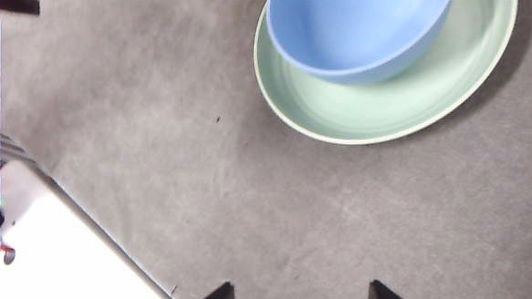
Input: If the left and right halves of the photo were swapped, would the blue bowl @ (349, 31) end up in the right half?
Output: no
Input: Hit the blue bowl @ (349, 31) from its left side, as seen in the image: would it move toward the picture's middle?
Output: no
